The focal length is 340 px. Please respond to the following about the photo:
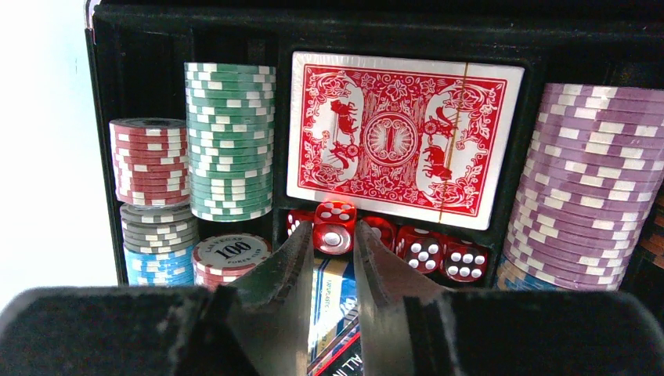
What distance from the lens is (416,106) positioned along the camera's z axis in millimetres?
134

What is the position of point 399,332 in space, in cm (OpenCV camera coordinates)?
(1.1, 2.4, 5.5)

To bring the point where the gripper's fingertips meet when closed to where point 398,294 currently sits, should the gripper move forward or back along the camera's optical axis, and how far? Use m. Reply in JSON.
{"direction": "back", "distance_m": 0.076}

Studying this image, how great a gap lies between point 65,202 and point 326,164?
0.216m

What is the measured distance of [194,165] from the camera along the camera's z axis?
0.147 m

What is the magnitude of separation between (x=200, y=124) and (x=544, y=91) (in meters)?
0.133

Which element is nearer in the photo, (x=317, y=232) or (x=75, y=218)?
(x=317, y=232)

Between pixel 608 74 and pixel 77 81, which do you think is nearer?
pixel 608 74

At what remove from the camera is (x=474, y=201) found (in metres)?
0.138

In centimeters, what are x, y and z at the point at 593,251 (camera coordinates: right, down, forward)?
(8.6, 2.1, 11.1)

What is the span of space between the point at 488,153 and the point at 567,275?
0.167 ft

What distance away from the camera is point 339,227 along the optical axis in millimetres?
142

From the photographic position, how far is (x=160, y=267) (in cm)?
17.2

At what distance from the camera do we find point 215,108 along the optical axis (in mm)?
135

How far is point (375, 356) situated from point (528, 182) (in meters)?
0.083

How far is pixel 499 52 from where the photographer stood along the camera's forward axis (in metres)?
0.121

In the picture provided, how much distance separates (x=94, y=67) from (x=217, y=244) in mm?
106

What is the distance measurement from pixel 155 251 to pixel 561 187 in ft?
0.586

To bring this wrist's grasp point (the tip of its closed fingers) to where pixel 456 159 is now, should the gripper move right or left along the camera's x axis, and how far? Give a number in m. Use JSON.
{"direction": "right", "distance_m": 0.050}

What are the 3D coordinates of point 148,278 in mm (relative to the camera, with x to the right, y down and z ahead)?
(-96, 46, 173)

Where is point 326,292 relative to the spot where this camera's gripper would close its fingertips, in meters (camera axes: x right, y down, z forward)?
(-0.003, 0.034, 0.017)

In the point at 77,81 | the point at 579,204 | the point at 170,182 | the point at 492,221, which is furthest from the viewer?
the point at 77,81

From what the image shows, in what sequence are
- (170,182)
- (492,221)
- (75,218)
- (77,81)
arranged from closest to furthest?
(492,221) < (170,182) < (77,81) < (75,218)

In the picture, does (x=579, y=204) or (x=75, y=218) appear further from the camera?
(x=75, y=218)

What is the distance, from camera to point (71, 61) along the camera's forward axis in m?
0.209

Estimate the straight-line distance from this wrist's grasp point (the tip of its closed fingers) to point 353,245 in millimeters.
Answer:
12

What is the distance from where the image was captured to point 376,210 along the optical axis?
151 millimetres
